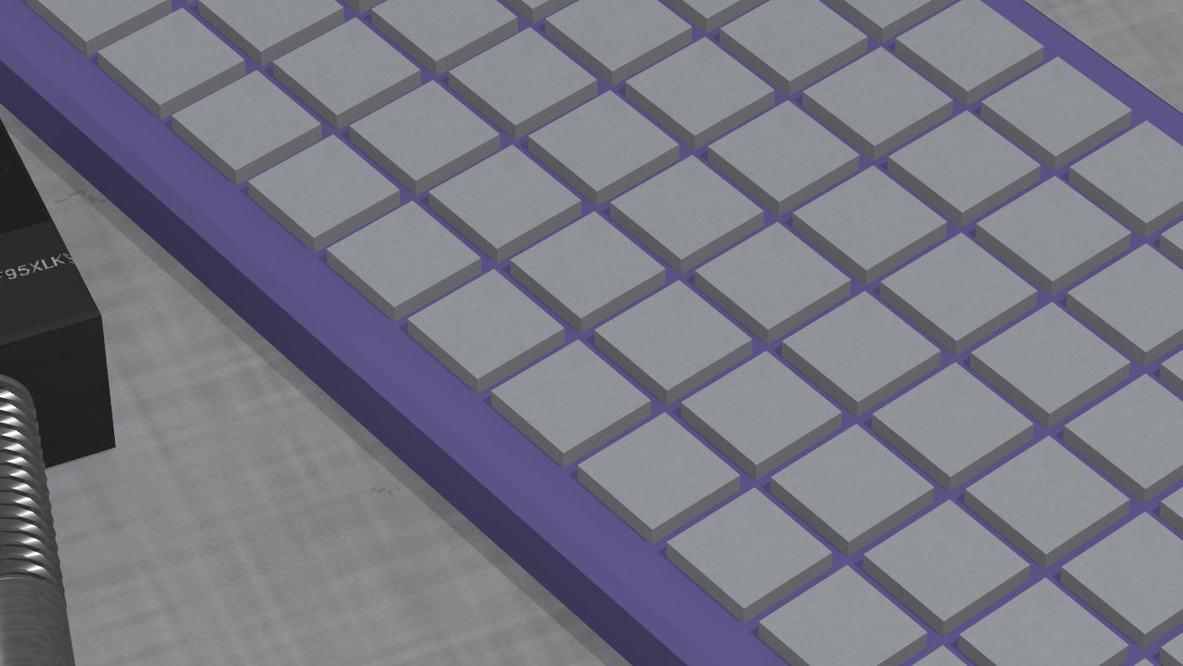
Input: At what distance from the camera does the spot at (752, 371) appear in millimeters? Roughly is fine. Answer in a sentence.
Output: The camera sees the spot at (752, 371) at a depth of 652 mm.
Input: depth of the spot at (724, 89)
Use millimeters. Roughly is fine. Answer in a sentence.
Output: The estimated depth of the spot at (724, 89) from the camera is 695 mm.
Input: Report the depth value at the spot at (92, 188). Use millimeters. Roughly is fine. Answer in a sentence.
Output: The estimated depth of the spot at (92, 188) from the camera is 705 mm.
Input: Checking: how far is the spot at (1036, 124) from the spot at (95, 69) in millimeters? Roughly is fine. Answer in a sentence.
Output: A string stretched from the spot at (1036, 124) to the spot at (95, 69) would measure 143 mm.
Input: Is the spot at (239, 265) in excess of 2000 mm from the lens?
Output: No.
